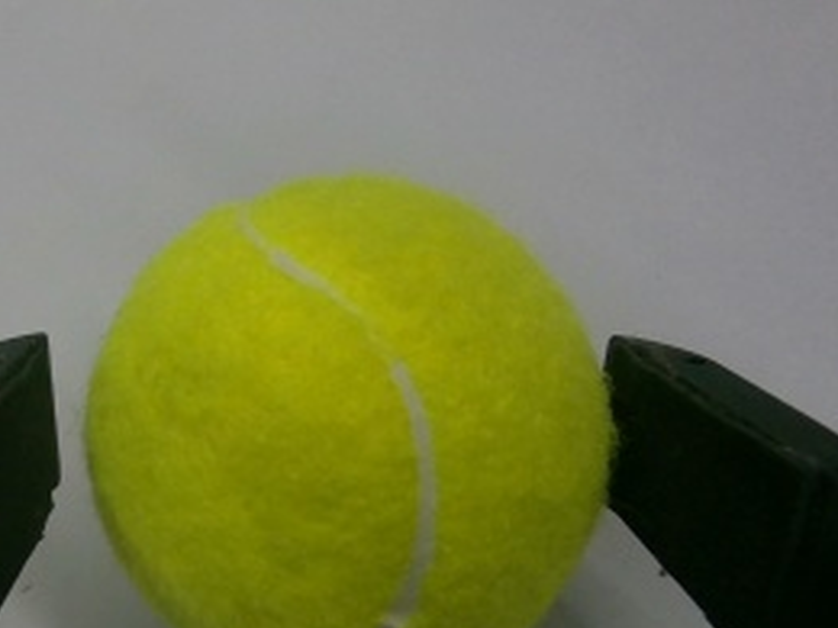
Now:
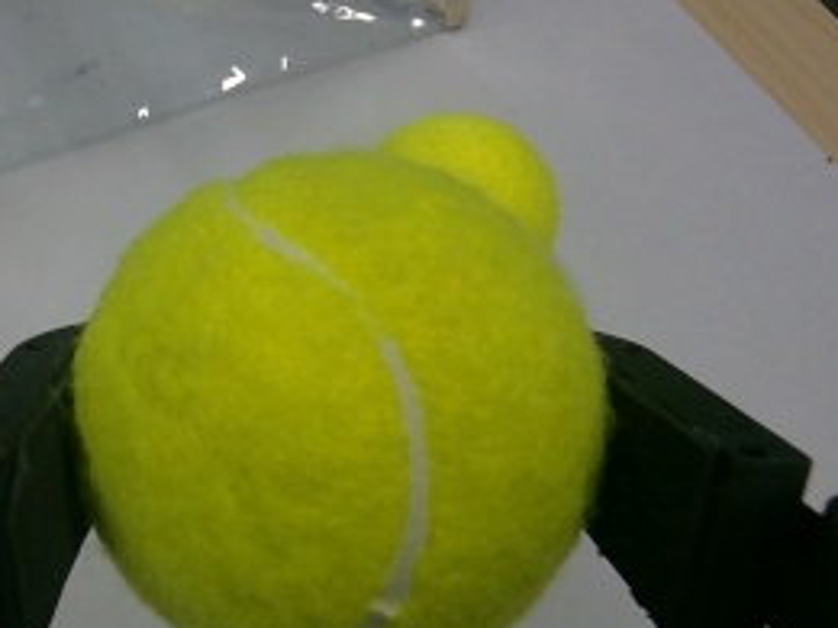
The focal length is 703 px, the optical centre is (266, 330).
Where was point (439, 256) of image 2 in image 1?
moved
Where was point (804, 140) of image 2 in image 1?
out of view
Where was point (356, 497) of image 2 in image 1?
moved
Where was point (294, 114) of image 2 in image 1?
out of view
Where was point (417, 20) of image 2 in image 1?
out of view
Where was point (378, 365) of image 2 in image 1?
moved
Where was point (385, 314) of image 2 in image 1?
moved
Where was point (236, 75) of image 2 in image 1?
out of view
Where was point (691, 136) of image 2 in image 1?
out of view
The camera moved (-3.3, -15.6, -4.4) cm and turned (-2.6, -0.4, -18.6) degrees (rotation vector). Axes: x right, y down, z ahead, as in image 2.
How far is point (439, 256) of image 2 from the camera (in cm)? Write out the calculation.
Match in image 1: it moved, so can't triangulate
Depth by eye: about 7.3 cm
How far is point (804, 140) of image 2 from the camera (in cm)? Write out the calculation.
Match in image 1: out of view, so can't triangulate
Depth by eye: about 29.6 cm
